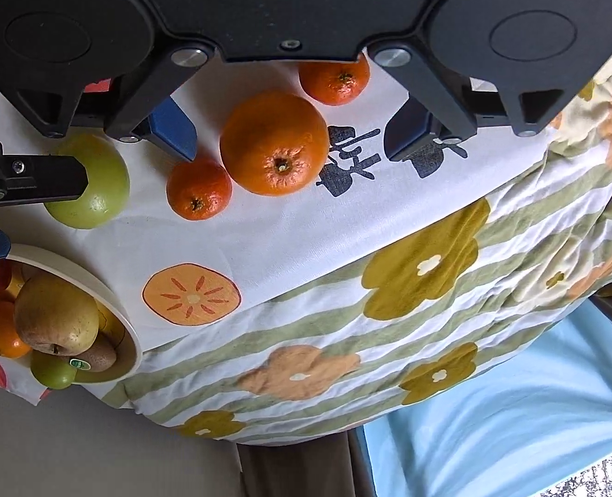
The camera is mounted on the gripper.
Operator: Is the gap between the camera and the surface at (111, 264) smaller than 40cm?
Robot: Yep.
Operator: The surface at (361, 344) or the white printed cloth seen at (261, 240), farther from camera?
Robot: surface at (361, 344)
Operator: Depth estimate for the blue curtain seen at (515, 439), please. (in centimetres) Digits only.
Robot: 102.6
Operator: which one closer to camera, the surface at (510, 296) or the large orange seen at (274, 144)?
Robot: large orange seen at (274, 144)
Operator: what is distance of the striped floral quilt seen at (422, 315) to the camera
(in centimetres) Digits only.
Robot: 70.9
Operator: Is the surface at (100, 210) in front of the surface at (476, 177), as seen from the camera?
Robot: Yep.
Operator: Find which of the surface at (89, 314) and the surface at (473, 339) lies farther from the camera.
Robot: surface at (473, 339)
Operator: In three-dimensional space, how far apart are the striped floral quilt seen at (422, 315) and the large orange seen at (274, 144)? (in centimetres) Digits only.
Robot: 63.9
